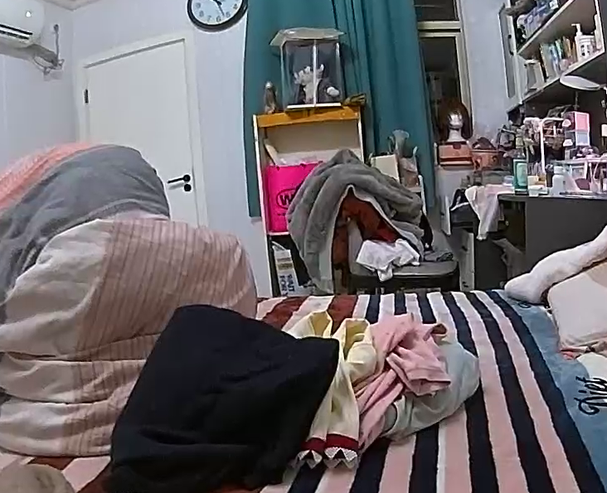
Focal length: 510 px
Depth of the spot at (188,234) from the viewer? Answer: 0.85 m
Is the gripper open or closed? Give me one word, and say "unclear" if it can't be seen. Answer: Unclear
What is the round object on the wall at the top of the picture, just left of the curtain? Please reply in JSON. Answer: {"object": "wall clock"}
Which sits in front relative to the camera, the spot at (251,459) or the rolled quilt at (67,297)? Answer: the spot at (251,459)
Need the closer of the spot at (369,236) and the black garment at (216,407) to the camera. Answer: the black garment at (216,407)
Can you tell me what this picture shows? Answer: It shows a cluttered bedroom with a pile of clothes and bundled bedding on a striped bed, a chair heaped with garments, and a crowded desk and shelves along the right side.
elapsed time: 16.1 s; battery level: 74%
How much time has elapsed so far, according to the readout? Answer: The elapsed time is 16.1 s.
